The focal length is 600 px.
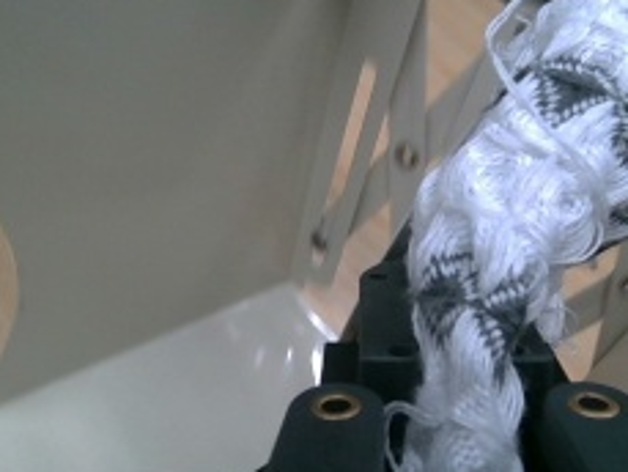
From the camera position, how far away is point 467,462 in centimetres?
6.5

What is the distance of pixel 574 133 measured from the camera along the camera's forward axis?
7.4 centimetres

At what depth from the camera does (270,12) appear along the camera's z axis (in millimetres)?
175

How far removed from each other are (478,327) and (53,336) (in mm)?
172

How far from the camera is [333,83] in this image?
207 mm

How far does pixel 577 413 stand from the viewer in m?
0.064

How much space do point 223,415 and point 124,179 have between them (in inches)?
3.75

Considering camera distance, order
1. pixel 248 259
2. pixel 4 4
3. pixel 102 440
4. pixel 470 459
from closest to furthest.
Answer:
pixel 470 459
pixel 4 4
pixel 102 440
pixel 248 259

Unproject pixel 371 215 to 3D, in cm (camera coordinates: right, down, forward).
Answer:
(2.2, -0.8, 22.6)

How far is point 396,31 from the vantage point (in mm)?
182

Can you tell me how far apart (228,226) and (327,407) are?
159 mm

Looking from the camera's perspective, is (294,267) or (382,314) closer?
(382,314)

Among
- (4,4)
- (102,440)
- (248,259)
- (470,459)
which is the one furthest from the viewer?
(248,259)

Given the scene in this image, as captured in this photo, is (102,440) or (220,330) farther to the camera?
(220,330)

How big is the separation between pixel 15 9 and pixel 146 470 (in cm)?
14.4

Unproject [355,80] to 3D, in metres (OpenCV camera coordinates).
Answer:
(0.014, -0.051, 0.201)

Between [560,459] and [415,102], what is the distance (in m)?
0.146

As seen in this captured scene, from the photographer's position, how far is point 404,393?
7.6cm

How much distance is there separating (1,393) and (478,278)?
189 millimetres

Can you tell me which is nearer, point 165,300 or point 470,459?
point 470,459

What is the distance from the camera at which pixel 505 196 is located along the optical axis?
0.245 ft

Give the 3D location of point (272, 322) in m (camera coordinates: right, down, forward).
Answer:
(-0.017, 0.037, 0.259)

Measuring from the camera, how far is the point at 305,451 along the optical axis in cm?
6.2
